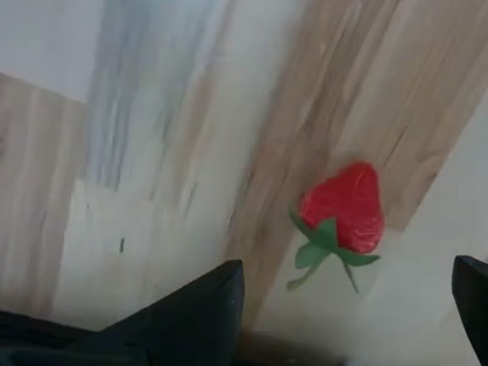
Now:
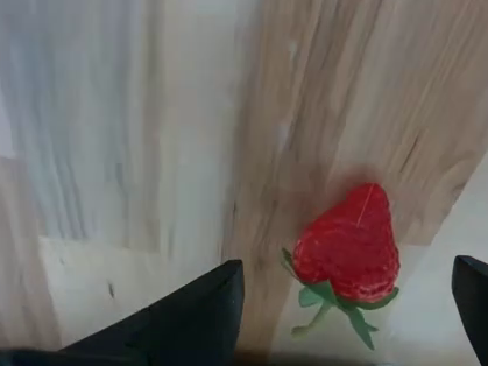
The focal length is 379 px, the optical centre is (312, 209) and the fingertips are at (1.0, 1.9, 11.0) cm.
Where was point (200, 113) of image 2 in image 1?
[245, 87]
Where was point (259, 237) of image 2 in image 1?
[268, 202]
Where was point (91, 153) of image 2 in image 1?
[149, 106]
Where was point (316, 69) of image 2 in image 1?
[337, 64]
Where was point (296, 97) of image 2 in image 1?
[318, 85]
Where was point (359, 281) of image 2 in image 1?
[353, 228]
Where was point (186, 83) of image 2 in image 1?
[240, 61]
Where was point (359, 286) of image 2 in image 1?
[354, 230]
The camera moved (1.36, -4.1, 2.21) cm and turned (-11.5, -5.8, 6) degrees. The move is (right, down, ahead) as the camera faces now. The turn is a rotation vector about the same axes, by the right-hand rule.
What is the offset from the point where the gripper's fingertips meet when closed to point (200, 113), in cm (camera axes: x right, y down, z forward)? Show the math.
Match in image 1: (245, 87)
Lens distortion: small
Corrected for the turn = (245, 87) rotated by (11.5, 5.8, -6) degrees = (262, 5)
Shift in y = 5 - 113 = -108 px
Pixels from centre = 5 - 209 = -204 px
Depth = (focal length * move down - pixels from centre * move ahead) / shift = (379 * (-4.1) - (-204) * 2.21) / (-108) = (-1553.9 - (-450.84)) / (-108) = -1103.06 / (-108) = 10.2 cm
Right of the camera = (x - centre x) * depth / focal length = (200 - 312) * 10.2 / 379 = -3.0 cm
Down from the camera = (y - centre y) * depth / focal length = (113 - 209) * 10.2 / 379 = -2.6 cm
From the fingertips = (right, down, depth) - fingertips = (-3.0, -2.6, 10.2) - (1.0, 1.9, 11.0) = (-4.0, -4.5, -0.8) cm
Between the fingers? no
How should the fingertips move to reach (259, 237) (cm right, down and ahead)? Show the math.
Match in image 1: (268, 202)
Lens distortion: small
Corrected for the turn = (268, 202) rotated by (11.5, 5.8, -6) degrees = (302, 128)
Shift in y = 128 - 237 = -109 px
Pixels from centre = 128 - 209 = -81 px
Depth = (focal length * move down - pixels from centre * move ahead) / shift = (379 * (-4.1) - (-81) * 2.21) / (-109) = (-1553.9 - (-179.01)) / (-109) = -1374.89 / (-109) = 12.6 cm
Right of the camera = (x - centre x) * depth / focal length = (259 - 312) * 12.6 / 379 = -1.8 cm
Down from the camera = (y - centre y) * depth / focal length = (237 - 209) * 12.6 / 379 = 0.9 cm
From the fingertips = (right, down, depth) - fingertips = (-1.8, 0.9, 12.6) - (1.0, 1.9, 11.0) = (-2.8, -1.0, 1.6) cm
Between the fingers? no
